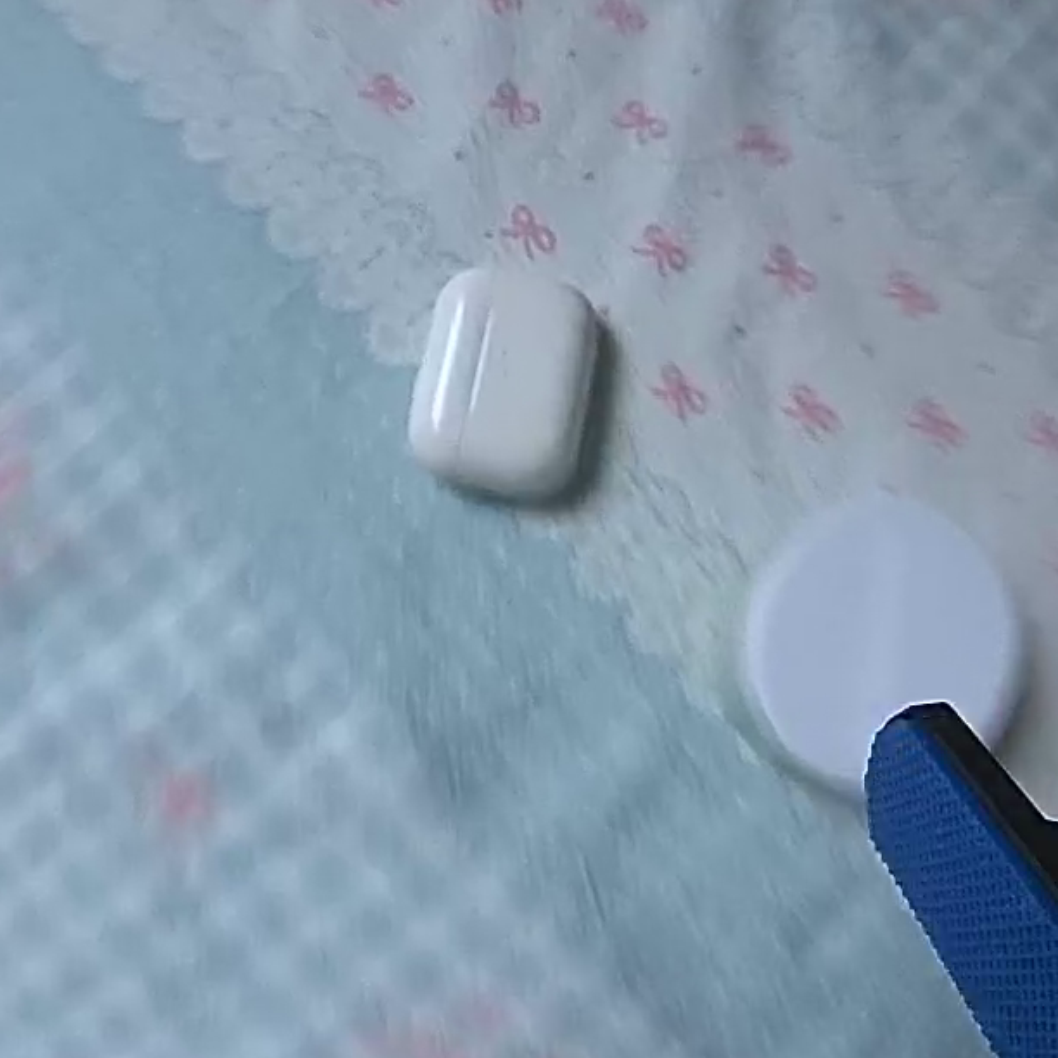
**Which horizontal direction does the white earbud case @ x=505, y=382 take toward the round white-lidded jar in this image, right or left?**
right

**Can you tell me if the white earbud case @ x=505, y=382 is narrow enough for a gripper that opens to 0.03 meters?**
no

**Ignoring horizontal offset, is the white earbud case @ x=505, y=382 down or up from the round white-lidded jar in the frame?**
up

